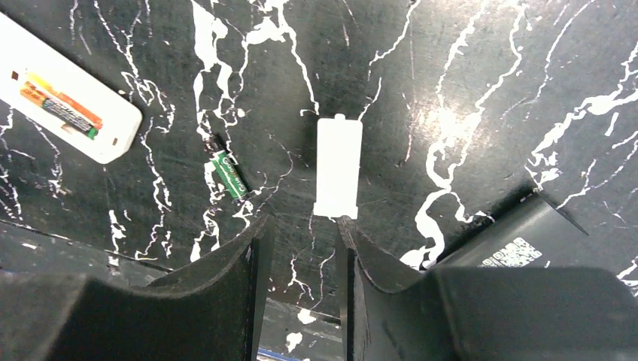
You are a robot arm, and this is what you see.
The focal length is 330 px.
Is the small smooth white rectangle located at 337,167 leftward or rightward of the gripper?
Right, as far as I can tell.
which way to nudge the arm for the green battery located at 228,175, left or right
Left, as far as I can tell.
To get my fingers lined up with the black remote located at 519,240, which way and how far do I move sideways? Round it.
That's 5 inches to the right.
